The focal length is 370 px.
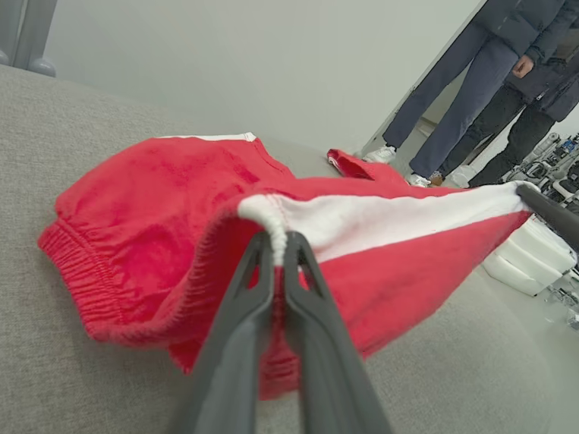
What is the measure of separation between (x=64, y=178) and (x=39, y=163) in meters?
0.02

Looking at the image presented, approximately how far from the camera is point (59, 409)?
0.476 ft

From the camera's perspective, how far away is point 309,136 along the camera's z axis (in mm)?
1084

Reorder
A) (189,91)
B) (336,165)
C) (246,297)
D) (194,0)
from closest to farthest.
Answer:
(246,297), (336,165), (194,0), (189,91)

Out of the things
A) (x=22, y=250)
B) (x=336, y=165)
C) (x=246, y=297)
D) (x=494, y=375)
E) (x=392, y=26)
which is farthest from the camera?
(x=392, y=26)

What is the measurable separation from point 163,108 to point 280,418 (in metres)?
0.34

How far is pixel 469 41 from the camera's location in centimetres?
175.3

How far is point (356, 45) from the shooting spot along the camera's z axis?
0.93 m

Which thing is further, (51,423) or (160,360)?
(160,360)

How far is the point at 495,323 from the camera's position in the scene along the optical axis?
19.90 inches

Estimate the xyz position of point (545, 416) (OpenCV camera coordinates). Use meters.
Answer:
(0.293, 0.229, 0.426)

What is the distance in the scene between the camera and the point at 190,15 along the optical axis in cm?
66.2

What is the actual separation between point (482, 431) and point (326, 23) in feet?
2.64

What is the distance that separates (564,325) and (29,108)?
2580mm

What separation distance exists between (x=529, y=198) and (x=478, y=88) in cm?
180.1

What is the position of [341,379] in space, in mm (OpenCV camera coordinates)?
(9, 28, 63)

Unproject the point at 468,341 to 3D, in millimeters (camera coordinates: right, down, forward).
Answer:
(198, 138, 417)

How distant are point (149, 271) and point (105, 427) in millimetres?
72

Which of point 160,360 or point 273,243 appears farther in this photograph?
point 160,360

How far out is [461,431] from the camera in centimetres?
30.6

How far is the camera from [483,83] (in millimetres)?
1829

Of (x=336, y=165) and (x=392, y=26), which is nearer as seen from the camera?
(x=336, y=165)

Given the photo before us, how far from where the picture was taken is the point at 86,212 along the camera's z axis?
0.633 feet
